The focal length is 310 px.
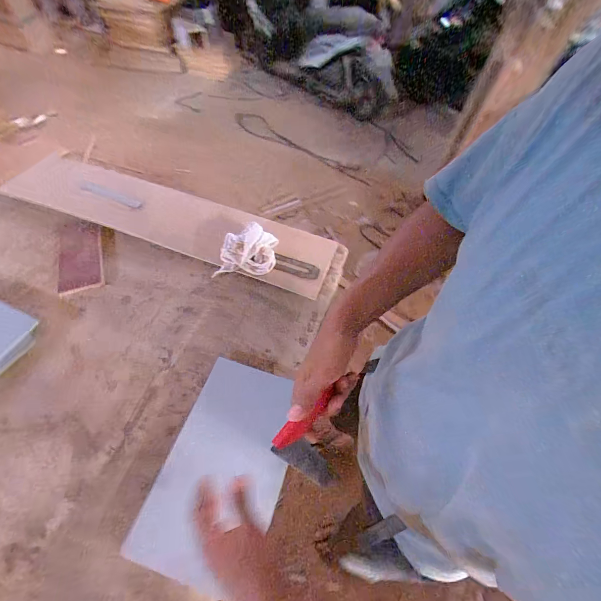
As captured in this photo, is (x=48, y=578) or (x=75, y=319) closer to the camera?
(x=48, y=578)

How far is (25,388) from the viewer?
0.561 meters

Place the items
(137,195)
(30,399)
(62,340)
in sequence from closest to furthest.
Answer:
1. (30,399)
2. (62,340)
3. (137,195)

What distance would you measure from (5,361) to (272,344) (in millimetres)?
493

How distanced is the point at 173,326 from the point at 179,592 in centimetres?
42.2

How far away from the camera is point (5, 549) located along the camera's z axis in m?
0.446

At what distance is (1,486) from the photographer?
0.487 m

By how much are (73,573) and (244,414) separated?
30.7cm

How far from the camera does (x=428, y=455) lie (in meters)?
0.415

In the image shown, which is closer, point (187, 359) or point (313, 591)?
point (313, 591)

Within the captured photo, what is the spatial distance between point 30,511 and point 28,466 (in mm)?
68

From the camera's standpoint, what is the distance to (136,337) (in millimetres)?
626

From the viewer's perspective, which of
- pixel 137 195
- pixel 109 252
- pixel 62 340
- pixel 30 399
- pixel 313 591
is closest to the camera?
pixel 313 591

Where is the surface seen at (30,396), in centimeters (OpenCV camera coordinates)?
(-48.1, 17.1, 55.4)

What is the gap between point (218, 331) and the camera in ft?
2.126

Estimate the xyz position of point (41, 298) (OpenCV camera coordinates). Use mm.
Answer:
(-554, -4, 665)

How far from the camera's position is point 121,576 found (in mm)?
439

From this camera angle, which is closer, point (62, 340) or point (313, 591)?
point (313, 591)

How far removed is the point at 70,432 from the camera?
0.530 metres

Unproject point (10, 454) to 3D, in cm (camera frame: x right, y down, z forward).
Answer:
(-47.7, 25.3, 51.1)

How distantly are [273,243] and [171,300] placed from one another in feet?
0.854

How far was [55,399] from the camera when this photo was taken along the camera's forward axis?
557 millimetres

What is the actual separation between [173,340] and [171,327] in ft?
0.100
